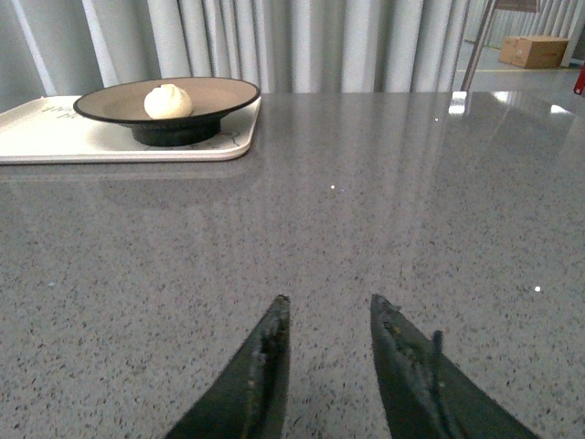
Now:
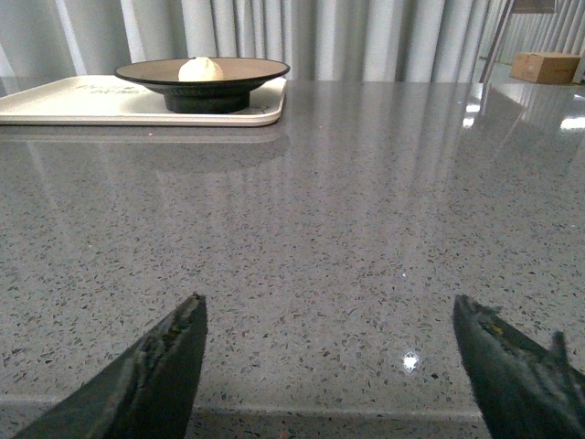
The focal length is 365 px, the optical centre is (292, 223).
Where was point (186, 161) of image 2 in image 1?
[149, 210]
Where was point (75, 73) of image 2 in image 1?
[44, 92]
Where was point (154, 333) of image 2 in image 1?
on the gripper
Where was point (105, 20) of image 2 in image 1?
[72, 36]
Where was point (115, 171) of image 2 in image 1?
[74, 228]
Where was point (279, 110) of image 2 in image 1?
[249, 140]
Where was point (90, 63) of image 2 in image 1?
[58, 82]
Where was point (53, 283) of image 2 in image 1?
out of view
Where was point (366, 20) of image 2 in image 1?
[342, 27]
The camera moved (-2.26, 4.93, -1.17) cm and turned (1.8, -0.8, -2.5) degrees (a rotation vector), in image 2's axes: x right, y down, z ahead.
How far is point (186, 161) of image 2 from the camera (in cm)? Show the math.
Match in image 1: (149, 210)
Lens distortion: small
With the camera's turn undone = (149, 210) rotated by (-1.8, 0.8, 2.5) degrees = (155, 215)
Shift in y = 215 - 161 = 54 px
Pixels from centre = 215 - 223 = -8 px
Depth = (focal length × move down - pixels from centre × move ahead) / shift = (365 × 4.93 - (-8) × (-1.17)) / 54 = (1799.45 - 9.36) / 54 = 1790.09 / 54 = 33.1 cm
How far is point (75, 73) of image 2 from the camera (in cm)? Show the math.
Match in image 1: (44, 92)
Lens distortion: small
With the camera's turn undone = (44, 92) rotated by (-1.8, 0.8, 2.5) degrees = (60, 96)
Shift in y = 96 - 73 = 23 px
Pixels from centre = 96 - 223 = -127 px
Depth = (focal length × move down - pixels from centre × move ahead) / shift = (365 × 4.93 - (-127) × (-1.17)) / 23 = (1799.45 - 148.59) / 23 = 1650.86 / 23 = 71.8 cm
